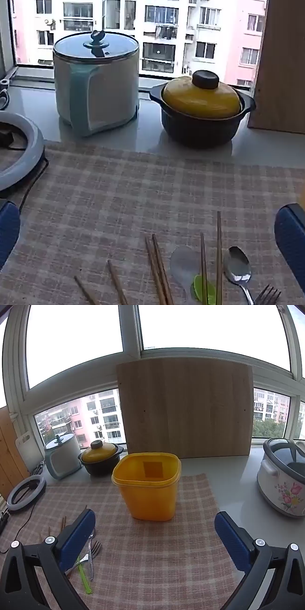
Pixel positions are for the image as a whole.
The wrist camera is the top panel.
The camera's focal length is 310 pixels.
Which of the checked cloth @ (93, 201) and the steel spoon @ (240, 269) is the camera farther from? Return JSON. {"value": "checked cloth"}
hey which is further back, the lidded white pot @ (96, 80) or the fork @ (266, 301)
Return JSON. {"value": "lidded white pot"}
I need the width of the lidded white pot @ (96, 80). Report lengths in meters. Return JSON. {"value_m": 0.161}
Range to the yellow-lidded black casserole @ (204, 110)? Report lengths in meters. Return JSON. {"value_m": 0.522}
